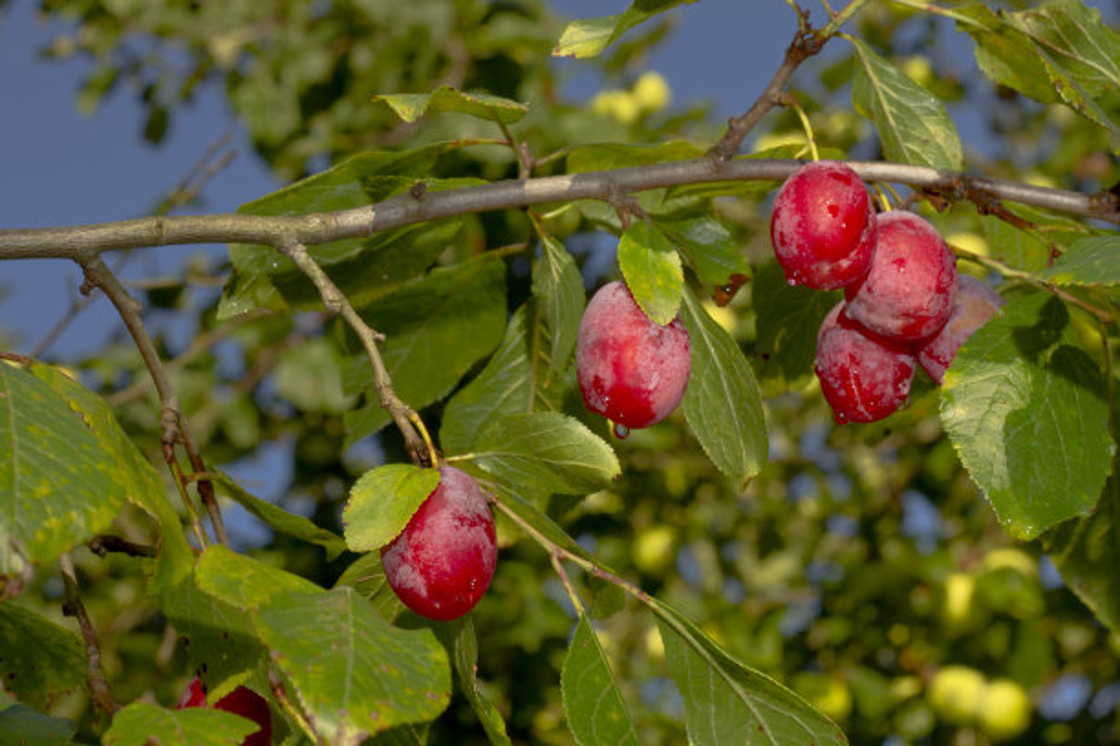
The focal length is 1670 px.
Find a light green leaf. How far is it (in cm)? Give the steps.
Pixel: (1029, 415)
Edge pixels: (1011, 302), (1047, 527)
Size in the image = √((1047 - 1011)² + (527 - 302)²) = 228 px
Physical size ≈ 6.2 cm
Depth = focal length · physical size / size in the image = 1670 · 6.2 / 228 = 45.4 cm
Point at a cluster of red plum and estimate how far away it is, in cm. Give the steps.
Pixel: (875, 289)
Edge pixels: (807, 165), (937, 383)
Size in the image = √((937 - 807)² + (383 - 165)²) = 254 px
Physical size ≈ 7.1 cm
Depth = focal length · physical size / size in the image = 1670 · 7.1 / 254 = 46.7 cm
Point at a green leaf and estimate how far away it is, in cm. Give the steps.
Pixel: (344, 255)
Edge pixels: (218, 306), (471, 143)
Size in the image = √((471 - 218)² + (306 - 143)²) = 301 px
Physical size ≈ 9.6 cm
Depth = focal length · physical size / size in the image = 1670 · 9.6 / 301 = 53.3 cm
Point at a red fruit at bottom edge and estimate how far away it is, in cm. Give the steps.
Pixel: (445, 551)
Edge pixels: (423, 615), (467, 476)
Size in the image = √((467 - 423)² + (615 - 476)²) = 146 px
Physical size ≈ 3.6 cm
Depth = focal length · physical size / size in the image = 1670 · 3.6 / 146 = 41.2 cm
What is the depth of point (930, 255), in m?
0.466
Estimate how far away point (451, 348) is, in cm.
58.1
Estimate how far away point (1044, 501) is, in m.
0.444
